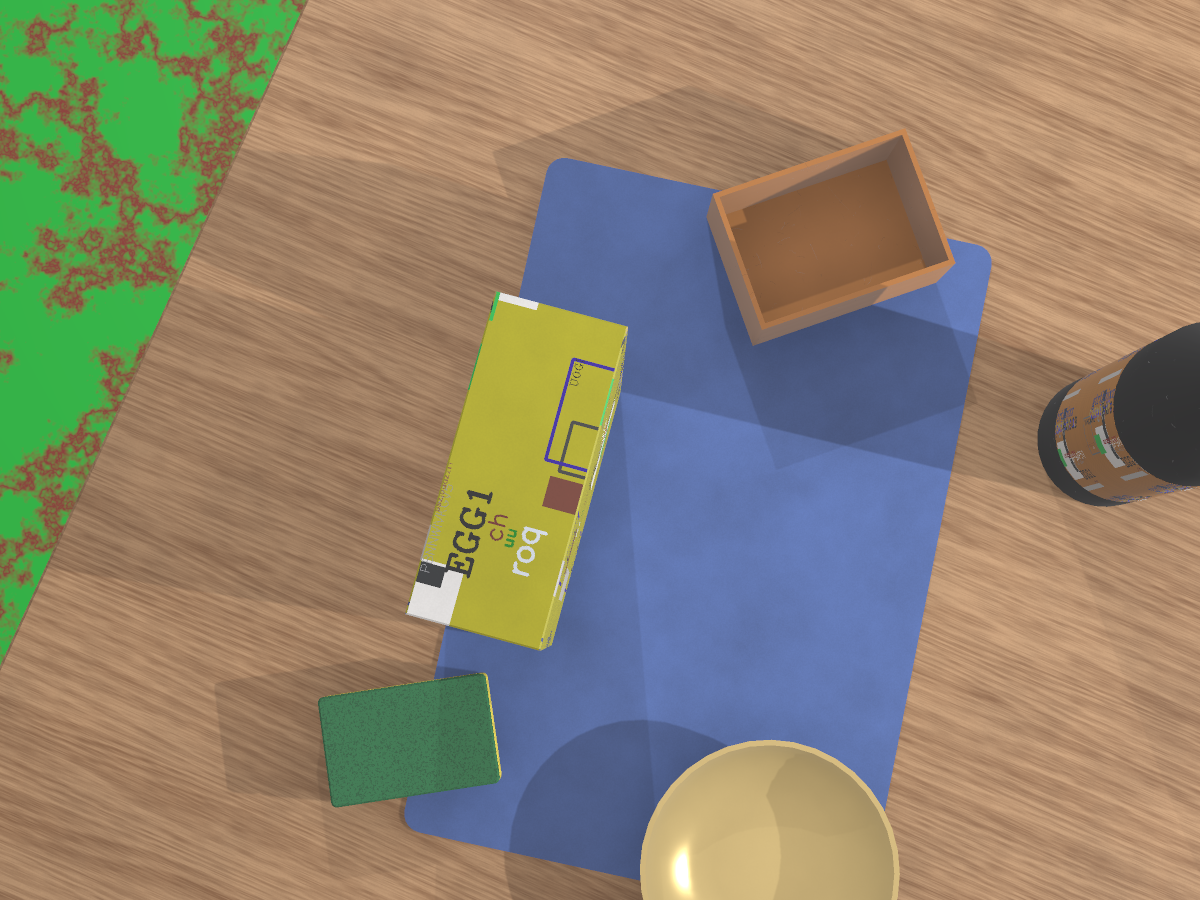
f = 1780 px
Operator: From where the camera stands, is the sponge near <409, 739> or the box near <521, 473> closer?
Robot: The box
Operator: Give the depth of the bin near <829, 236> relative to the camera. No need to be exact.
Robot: 41 inches
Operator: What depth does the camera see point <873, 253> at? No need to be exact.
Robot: 41 inches
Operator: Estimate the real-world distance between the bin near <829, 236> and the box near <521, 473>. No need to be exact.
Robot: 13 inches
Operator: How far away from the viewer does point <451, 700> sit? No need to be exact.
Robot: 39 inches
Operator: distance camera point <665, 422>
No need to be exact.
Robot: 40 inches
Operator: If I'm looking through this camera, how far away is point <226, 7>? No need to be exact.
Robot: 69 inches
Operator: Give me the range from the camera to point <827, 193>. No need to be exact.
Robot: 41 inches
